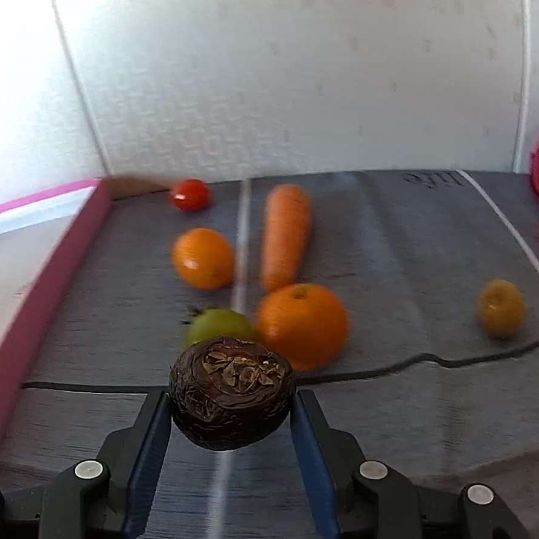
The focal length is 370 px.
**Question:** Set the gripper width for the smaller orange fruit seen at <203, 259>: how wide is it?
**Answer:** ~3.6cm

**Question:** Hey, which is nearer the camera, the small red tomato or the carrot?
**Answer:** The carrot

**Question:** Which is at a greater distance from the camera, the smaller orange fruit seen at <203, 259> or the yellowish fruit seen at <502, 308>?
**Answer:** The smaller orange fruit

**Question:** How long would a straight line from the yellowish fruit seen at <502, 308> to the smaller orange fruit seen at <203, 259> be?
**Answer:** ~15.5cm

